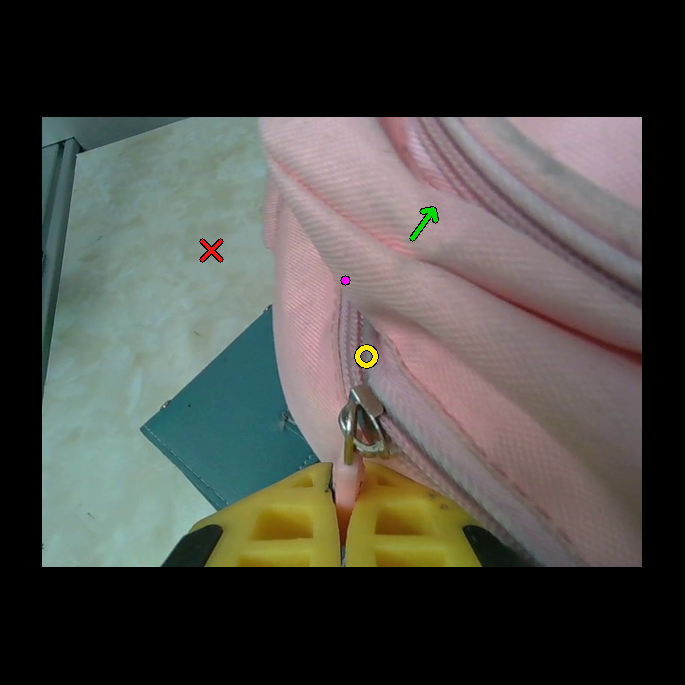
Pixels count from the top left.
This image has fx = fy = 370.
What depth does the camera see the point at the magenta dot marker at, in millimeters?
About 85 millimetres.

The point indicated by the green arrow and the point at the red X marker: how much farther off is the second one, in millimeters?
About 193 millimetres.

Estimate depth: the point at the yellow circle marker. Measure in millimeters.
About 91 millimetres.

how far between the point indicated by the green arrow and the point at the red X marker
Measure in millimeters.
About 228 millimetres.

